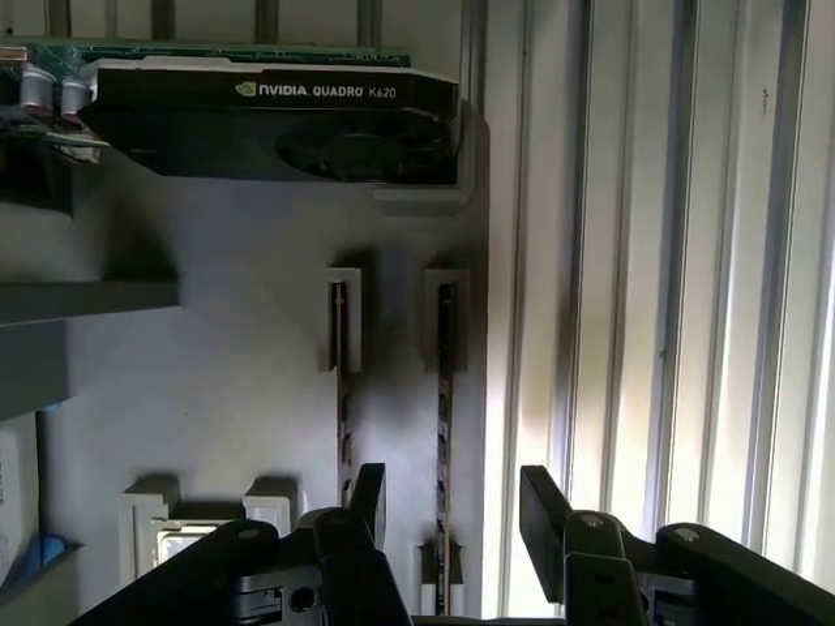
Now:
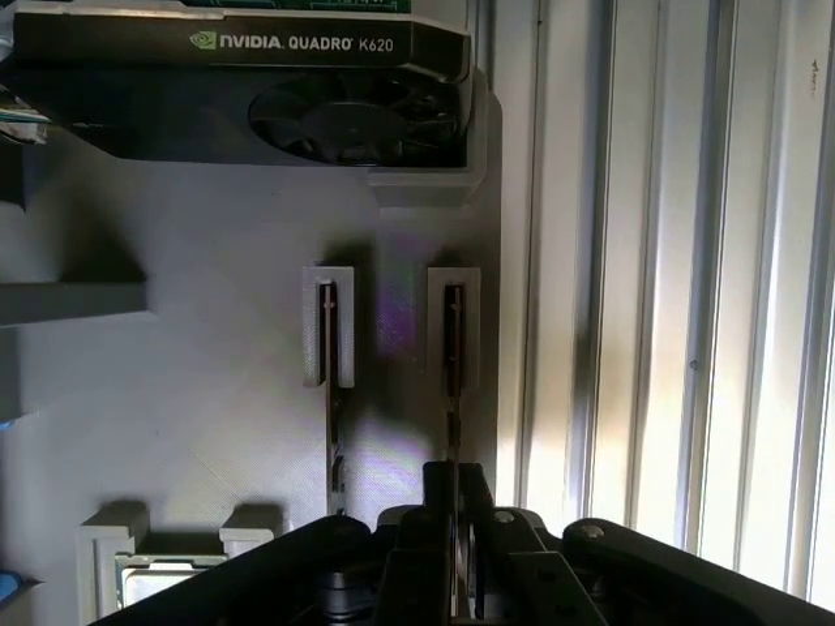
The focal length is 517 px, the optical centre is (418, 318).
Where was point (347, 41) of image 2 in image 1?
[360, 89]
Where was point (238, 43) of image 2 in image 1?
[273, 91]
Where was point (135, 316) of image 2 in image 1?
[168, 310]
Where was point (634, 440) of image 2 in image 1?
[609, 419]
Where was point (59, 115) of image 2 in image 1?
[122, 143]
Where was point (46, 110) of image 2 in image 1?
[109, 138]
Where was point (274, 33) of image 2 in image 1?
[302, 83]
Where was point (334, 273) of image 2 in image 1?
[344, 273]
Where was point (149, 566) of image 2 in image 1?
[181, 529]
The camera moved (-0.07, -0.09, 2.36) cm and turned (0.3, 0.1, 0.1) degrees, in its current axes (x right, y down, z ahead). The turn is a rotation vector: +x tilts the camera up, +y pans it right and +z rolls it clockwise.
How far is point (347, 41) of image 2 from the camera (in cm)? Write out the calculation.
Same point in image 1: (360, 89)
Lens distortion: small
Without the rotation = (360, 89) rotated by (-0.3, -0.1, -0.1) degrees = (359, 92)
Disparity in y = 92 - 41 = 51 px
Pixels from centre = 92 - 318 = -226 px
Depth = (focal length * move down - pixels from centre * move ahead) / disparity = (517 * (-0.09) - (-226) * 2.36) / 51 = (-46.53 - (-533.36)) / 51 = 486.83 / 51 = 9.5 cm
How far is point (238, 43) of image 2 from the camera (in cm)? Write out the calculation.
Same point in image 1: (273, 91)
Lens distortion: small
Without the rotation = (273, 91) rotated by (-0.3, -0.1, -0.1) degrees = (272, 94)
Disparity in y = 94 - 43 = 51 px
Pixels from centre = 94 - 318 = -224 px
Depth = (focal length * move down - pixels from centre * move ahead) / disparity = (517 * (-0.09) - (-224) * 2.36) / 51 = (-46.53 - (-528.64)) / 51 = 482.11 / 51 = 9.5 cm
